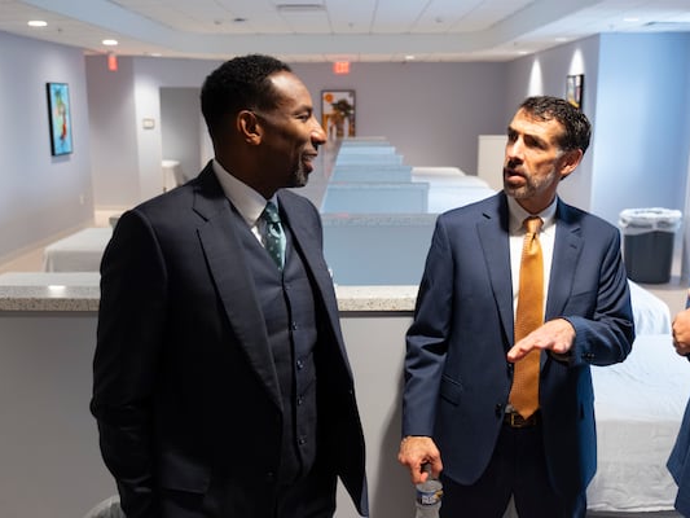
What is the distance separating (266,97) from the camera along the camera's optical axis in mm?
1276

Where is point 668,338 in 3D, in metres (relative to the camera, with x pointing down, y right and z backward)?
(0.33, 1.34, -3.01)

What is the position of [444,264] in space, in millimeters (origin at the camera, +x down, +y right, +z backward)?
(12, 213, -1548)

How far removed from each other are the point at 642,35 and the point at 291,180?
809cm

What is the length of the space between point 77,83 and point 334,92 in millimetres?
6130

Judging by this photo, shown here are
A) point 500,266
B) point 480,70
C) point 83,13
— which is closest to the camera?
point 500,266

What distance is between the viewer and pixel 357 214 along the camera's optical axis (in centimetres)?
378

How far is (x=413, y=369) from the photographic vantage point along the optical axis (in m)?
1.56

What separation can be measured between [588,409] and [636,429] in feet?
2.48

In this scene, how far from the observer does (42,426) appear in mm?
2039

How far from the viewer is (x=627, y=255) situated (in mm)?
7093

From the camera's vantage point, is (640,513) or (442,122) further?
(442,122)

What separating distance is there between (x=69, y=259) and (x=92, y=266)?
201 mm

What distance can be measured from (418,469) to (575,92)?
862 cm

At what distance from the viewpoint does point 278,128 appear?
1289 mm

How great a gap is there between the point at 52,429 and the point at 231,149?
1.17 meters

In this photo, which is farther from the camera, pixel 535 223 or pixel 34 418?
pixel 34 418

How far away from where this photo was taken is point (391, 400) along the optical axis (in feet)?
6.69

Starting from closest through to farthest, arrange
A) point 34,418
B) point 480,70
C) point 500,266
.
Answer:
point 500,266 < point 34,418 < point 480,70

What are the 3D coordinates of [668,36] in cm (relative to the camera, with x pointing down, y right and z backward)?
(-248, 362, -813)

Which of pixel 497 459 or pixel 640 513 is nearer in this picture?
pixel 497 459

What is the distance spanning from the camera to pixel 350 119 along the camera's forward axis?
15.5 metres

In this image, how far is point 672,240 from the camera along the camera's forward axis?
6879mm
